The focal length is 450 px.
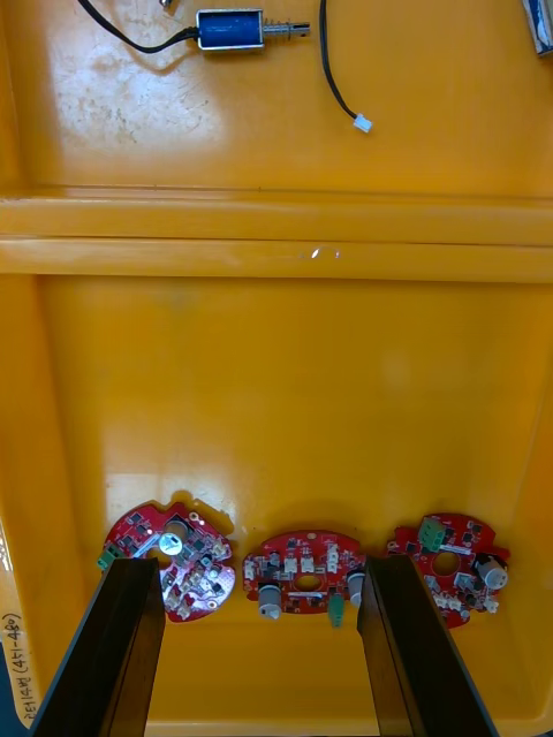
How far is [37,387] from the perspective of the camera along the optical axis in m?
0.253

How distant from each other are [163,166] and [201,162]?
0.78 inches

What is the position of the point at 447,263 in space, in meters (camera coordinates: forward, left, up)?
(0.187, -0.075, 0.039)

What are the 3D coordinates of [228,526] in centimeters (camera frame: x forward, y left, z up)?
(30.6, 2.5, -11.5)

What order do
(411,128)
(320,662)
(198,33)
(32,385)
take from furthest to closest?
(320,662), (32,385), (411,128), (198,33)

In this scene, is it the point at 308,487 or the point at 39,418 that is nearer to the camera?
the point at 39,418

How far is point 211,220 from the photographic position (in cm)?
18.1

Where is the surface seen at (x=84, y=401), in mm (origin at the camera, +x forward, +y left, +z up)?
(275, 110, -27)

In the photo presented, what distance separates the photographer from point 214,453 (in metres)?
0.287

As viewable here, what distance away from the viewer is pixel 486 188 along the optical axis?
0.238 m

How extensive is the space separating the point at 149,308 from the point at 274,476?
0.435 ft

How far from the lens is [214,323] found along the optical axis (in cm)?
25.9

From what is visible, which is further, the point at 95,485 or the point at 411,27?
the point at 95,485

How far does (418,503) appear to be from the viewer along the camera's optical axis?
303 mm

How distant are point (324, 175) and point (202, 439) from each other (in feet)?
0.556

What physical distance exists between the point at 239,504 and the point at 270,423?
64 millimetres

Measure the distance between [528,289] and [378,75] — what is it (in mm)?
142

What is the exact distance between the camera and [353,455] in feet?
0.951

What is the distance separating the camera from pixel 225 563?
303 mm

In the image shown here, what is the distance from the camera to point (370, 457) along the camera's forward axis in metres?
0.291

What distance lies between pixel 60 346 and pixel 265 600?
0.214 m

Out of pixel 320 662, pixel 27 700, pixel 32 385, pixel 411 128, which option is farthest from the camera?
pixel 320 662
